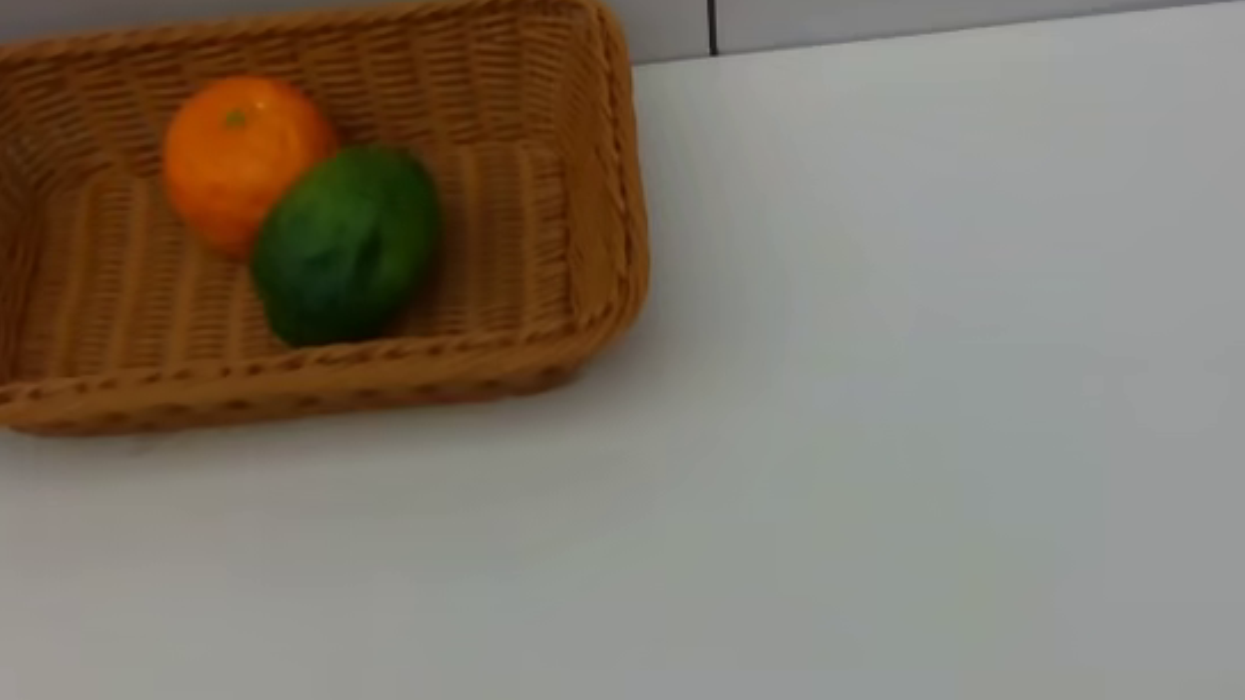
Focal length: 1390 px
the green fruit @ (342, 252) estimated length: 8.7 centimeters
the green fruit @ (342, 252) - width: 6.0 centimeters
